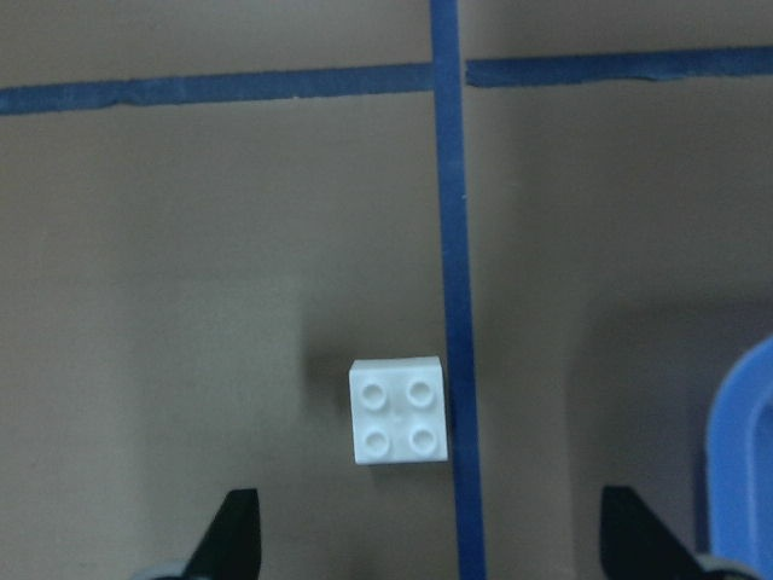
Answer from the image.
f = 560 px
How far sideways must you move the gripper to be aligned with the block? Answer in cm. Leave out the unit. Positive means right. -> -1.0
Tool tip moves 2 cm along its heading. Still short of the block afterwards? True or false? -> False
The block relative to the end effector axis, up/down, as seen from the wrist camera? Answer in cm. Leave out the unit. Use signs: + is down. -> -2.5
